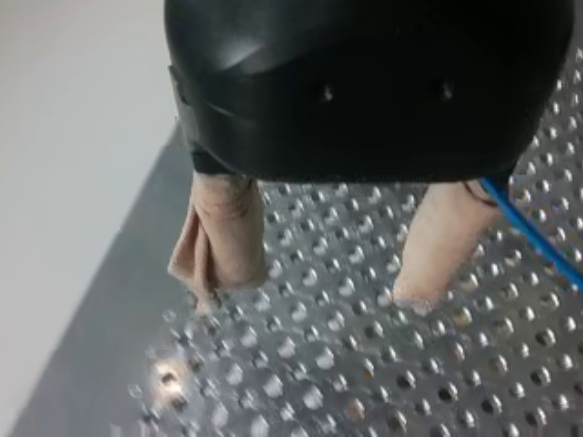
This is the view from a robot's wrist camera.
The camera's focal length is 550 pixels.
Input: I want to know how far point 520,386 is from the camera. I need it in inches. Return JSON.
Output: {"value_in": 10.1}
Input: Give the depth of point 10,337 relative to the camera. I need it in inches. Return JSON.
Output: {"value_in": 11.3}
Input: Which of point 368,226 or point 206,397 is the shorter distance from the camera? Return JSON.
Output: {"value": "point 206,397"}
Input: Is point 563,299 less than 20 inches from the camera? Return JSON.
Output: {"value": true}
Input: Point 139,361 — depth (inches)? Return JSON.
Output: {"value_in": 10.8}
